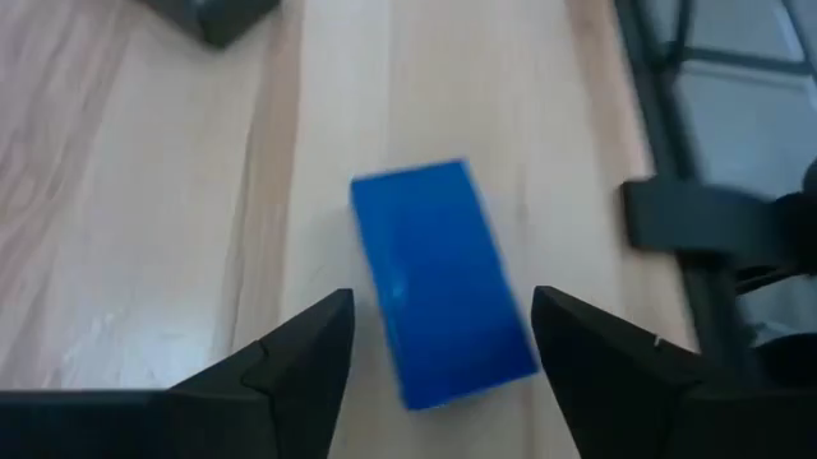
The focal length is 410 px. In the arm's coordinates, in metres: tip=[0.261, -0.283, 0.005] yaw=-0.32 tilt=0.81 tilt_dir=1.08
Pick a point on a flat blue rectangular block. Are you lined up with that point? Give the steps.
Flat blue rectangular block: pixel (441, 281)
Going straight down, the gripper lands at: (449, 305)
Offset right in the image ≈ -0.003 m
Offset up in the image ≈ 0.006 m
Image right, in the arm's axes = (cos(yaw), sin(yaw)) = (cos(-0.32), sin(-0.32)) = (0.949, -0.315)
Image up, in the arm's axes = (-sin(yaw), cos(yaw)) = (0.315, 0.949)
Move = offset right · image right + offset up · image up = -0.003 · (0.949, -0.315) + 0.006 · (0.315, 0.949) = (-0.001, 0.007) m
Target = tip + move = (0.261, -0.283) + (-0.001, 0.007) = (0.260, -0.276) m
Distance to move = √((-0.001)² + 0.007²) = 0.007 m
Lined up (within 0.02 m)? 0.007 < 0.02, so yes
